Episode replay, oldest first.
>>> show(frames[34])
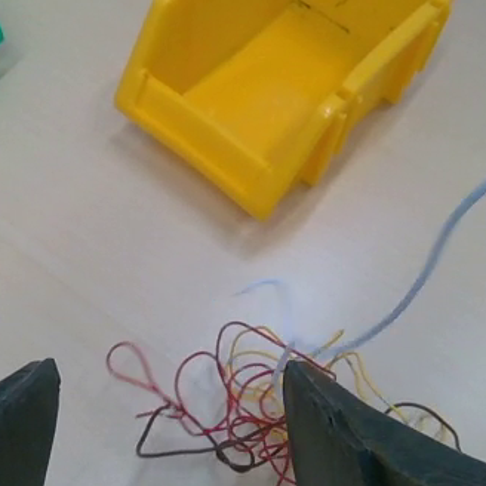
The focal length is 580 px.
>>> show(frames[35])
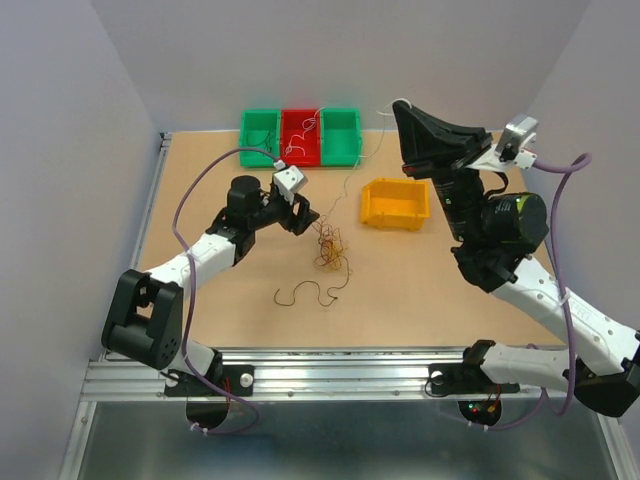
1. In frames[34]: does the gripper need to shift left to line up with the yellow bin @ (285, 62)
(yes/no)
no
